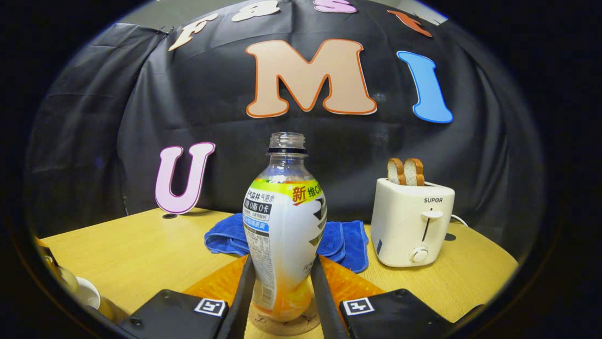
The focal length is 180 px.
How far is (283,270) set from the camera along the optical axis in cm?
9.5

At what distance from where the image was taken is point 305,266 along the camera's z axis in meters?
0.102

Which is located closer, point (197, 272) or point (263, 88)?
point (197, 272)

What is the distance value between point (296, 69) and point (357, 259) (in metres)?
0.584

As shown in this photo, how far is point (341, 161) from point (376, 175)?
0.364 ft

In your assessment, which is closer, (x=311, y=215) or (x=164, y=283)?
(x=311, y=215)

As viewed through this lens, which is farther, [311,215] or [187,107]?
[187,107]

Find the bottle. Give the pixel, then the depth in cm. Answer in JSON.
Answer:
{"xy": [284, 225], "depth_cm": 8.9}

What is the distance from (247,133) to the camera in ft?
1.684

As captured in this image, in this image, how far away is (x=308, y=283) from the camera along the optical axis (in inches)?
4.53

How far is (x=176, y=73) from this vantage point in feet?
1.730

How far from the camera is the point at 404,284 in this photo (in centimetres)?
18.2

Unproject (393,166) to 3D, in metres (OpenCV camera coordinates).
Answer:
(0.195, -0.010, 0.330)

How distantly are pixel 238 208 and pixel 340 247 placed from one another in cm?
39.2

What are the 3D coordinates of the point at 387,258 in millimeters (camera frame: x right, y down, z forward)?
(156, 170, 238)

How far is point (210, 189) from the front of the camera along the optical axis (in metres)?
0.561

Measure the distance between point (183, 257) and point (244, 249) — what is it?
130 mm

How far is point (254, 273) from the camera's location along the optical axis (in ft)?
0.350

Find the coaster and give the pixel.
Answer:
(284, 324)
